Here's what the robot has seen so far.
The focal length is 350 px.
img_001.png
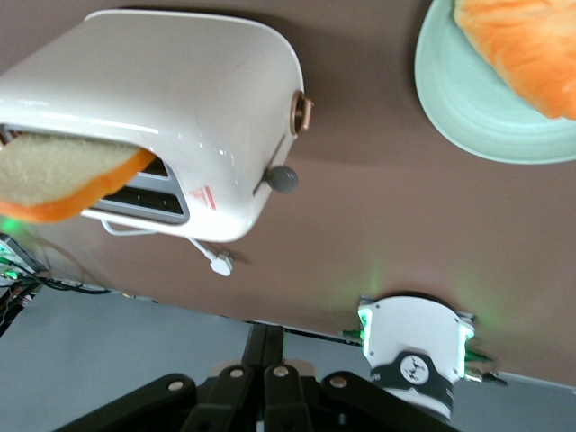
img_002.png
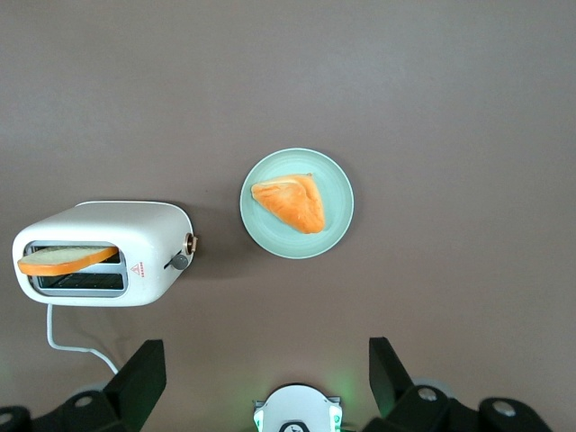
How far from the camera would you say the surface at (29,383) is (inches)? roughly 29.4 inches
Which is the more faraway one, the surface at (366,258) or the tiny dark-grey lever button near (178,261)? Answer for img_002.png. the surface at (366,258)
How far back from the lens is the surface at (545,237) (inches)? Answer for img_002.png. roughly 25.0 inches
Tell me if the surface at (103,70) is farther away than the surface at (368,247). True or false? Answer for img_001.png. false
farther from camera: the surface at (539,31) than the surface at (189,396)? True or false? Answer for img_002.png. false
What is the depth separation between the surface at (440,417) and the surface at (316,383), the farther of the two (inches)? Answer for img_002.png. roughly 25.3 inches
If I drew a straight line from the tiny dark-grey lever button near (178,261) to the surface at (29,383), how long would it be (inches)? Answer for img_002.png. roughly 21.5 inches
